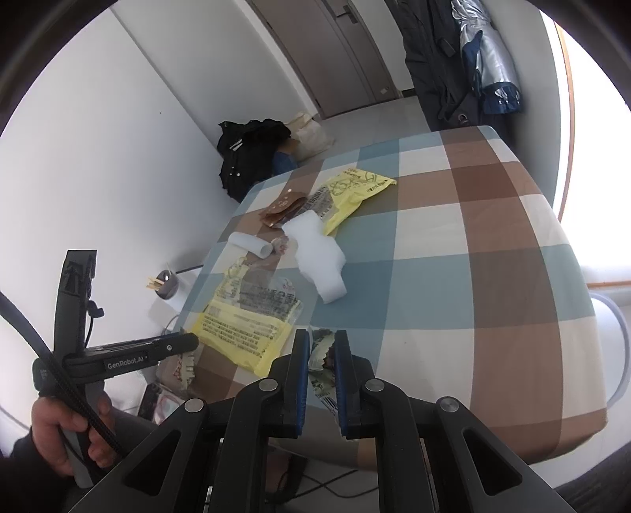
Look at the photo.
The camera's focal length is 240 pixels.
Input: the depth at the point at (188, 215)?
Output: ~107.4 centimetres
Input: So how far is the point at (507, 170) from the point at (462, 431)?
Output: ~26.1 centimetres
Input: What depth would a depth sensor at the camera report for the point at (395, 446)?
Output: ~5.0 centimetres
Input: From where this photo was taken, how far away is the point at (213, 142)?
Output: ~118.6 centimetres
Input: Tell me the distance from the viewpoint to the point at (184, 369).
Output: ~21.5 centimetres
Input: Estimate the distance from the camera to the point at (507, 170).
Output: ~18.7 centimetres
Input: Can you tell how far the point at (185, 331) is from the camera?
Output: ~27.3 centimetres
